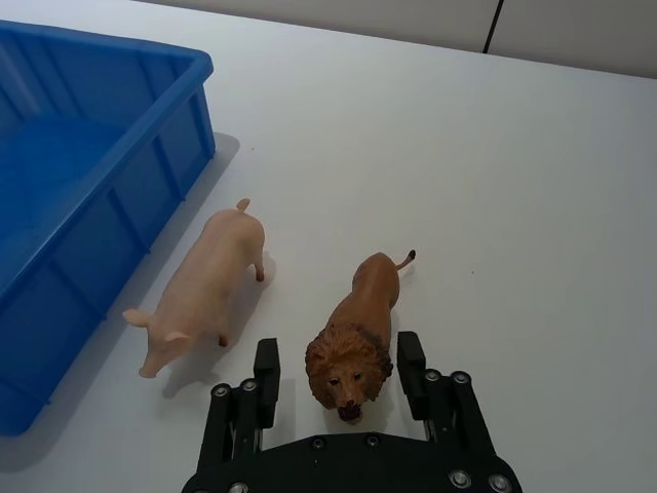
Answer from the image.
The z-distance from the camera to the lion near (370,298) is 0.180 meters.
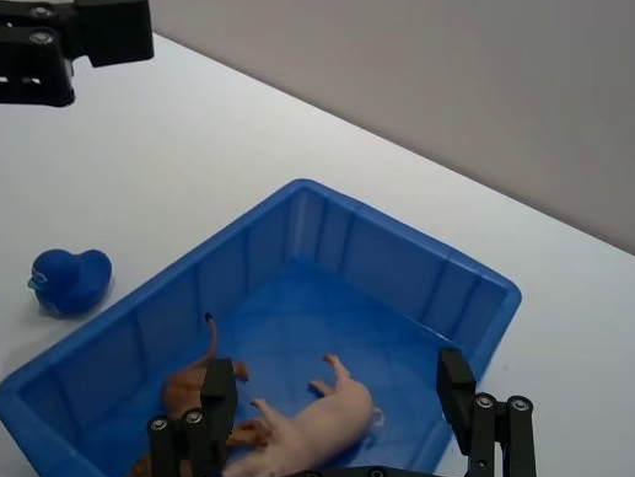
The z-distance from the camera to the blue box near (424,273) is 0.336 meters.
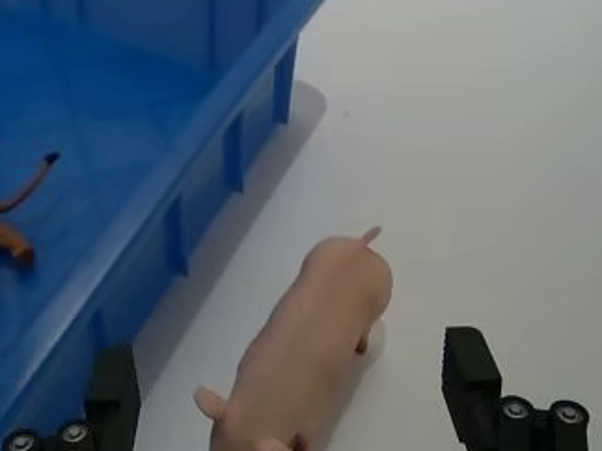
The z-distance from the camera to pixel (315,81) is 0.359 meters.
